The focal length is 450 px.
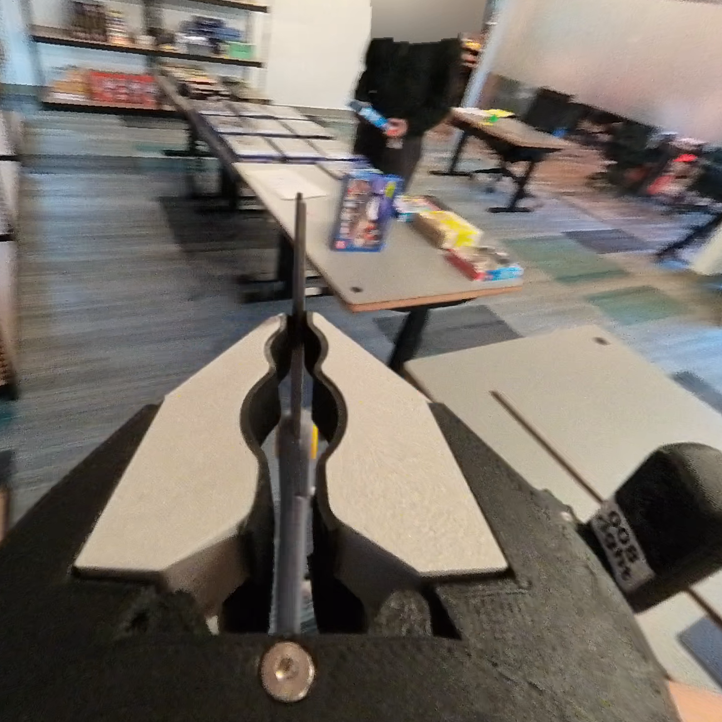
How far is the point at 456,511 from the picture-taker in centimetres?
7.5

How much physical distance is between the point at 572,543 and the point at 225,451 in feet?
0.192

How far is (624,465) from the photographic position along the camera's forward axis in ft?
3.507

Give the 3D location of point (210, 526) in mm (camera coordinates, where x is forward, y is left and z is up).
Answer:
(68, 24, -26)

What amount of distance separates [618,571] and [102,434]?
1.816 meters

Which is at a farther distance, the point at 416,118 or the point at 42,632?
the point at 416,118

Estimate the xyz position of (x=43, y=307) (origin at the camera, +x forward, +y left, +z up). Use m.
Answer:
(2.085, 1.632, 0.277)

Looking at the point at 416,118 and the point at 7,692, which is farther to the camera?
the point at 416,118

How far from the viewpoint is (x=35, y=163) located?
10.814ft

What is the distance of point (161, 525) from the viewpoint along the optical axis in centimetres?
6.7

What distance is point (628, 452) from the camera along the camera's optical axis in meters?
1.105

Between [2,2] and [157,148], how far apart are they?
2233 mm

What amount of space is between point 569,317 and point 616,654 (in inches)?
141.05

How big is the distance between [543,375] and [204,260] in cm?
225.4

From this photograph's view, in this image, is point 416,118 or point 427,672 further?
point 416,118

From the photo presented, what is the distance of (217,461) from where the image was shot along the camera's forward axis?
0.079 metres

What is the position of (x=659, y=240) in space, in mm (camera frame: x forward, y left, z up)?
(5127, -3019, 1248)

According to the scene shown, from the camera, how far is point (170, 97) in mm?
3099

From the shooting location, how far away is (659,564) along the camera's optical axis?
0.697 ft

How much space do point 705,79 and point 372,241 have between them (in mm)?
4460

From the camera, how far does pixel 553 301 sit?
3477 mm
